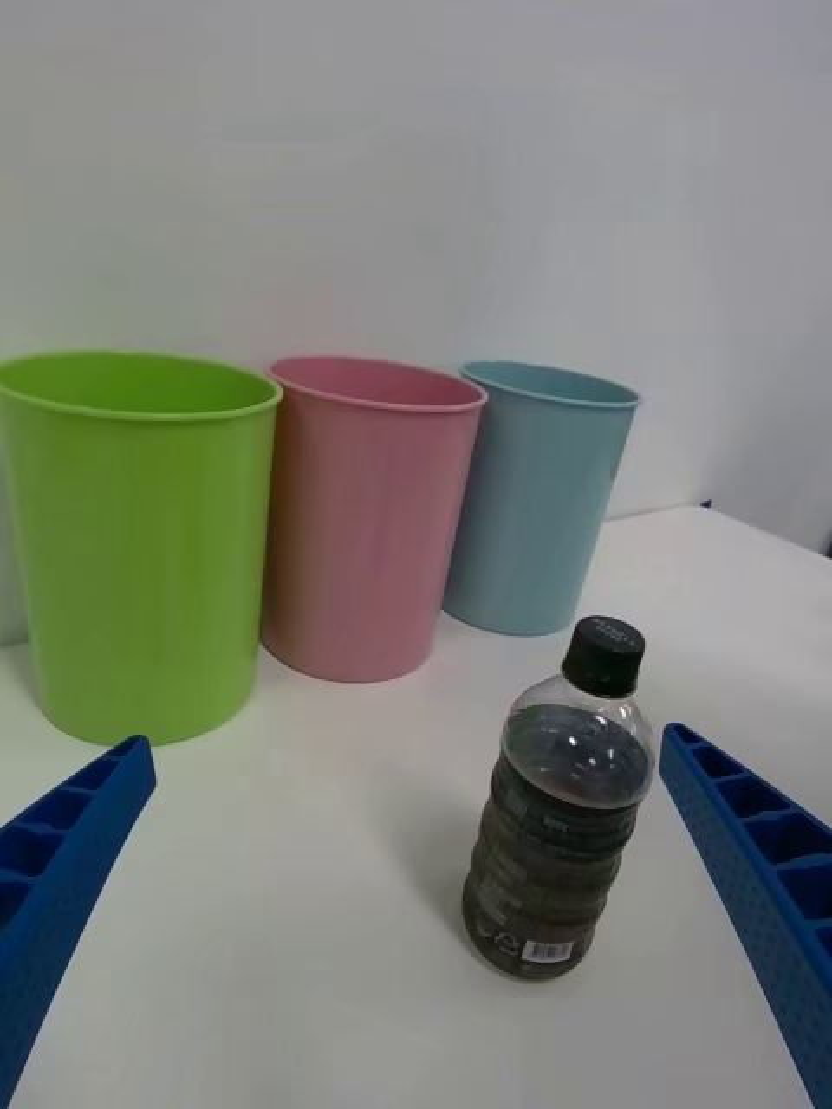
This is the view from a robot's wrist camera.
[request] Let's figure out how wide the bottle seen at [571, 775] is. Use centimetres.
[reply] 6.5 cm
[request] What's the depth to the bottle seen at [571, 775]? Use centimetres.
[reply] 28.4 cm
